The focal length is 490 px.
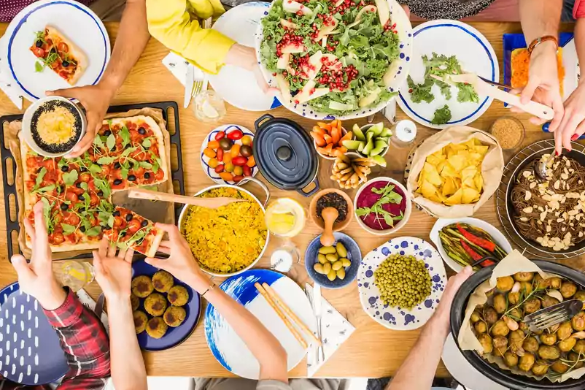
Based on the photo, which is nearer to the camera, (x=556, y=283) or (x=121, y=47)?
(x=556, y=283)

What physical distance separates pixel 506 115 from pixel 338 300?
97 cm

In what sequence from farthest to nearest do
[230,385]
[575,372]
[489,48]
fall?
1. [230,385]
2. [489,48]
3. [575,372]

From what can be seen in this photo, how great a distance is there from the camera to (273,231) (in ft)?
6.09

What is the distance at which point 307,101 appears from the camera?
1.68 meters

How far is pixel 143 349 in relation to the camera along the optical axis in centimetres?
193

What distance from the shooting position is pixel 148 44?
2008mm

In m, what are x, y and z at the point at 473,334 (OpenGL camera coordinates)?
(0.61, -0.47, -1.59)

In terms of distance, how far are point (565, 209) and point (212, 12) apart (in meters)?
1.55

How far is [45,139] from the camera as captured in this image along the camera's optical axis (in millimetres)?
1791

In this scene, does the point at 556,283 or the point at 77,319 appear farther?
the point at 77,319

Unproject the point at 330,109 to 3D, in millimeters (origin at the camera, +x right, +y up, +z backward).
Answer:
(135, 293, -1668)

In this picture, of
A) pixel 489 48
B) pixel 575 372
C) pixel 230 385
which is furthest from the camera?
pixel 230 385

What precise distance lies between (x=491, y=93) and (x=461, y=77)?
114 millimetres

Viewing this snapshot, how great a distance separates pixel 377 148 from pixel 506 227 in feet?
1.94

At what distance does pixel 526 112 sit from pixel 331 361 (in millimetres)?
1209

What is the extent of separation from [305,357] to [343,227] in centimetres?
53

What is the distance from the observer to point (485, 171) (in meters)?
1.65

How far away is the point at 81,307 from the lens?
194cm

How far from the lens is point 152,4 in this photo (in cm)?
183

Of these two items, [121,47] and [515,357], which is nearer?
[515,357]

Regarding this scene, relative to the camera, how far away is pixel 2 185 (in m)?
2.06

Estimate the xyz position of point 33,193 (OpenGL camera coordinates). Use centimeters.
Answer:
(-97, 1, -196)
